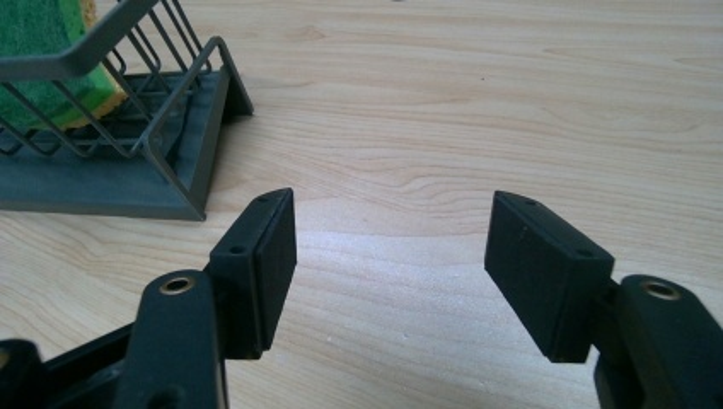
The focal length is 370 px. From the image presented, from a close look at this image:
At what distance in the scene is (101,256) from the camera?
0.21m

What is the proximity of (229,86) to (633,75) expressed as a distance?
25.7 centimetres

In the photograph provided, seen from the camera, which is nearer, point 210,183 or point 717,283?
point 717,283

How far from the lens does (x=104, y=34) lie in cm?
14.7

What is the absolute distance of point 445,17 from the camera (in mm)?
304

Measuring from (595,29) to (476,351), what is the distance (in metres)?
0.25

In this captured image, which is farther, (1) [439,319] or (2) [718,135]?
(2) [718,135]

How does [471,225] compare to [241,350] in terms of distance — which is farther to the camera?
[471,225]

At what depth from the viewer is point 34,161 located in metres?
0.22

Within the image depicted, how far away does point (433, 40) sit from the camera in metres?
0.29

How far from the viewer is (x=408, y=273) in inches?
6.85

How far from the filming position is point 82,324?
18.4cm

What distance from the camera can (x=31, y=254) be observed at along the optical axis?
217 mm

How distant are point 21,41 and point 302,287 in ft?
0.58

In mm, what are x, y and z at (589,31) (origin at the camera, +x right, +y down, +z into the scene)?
(164, -124, 264)

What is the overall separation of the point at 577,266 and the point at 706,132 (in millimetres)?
197

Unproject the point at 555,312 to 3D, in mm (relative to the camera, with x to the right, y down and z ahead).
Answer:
(39, 22, 73)
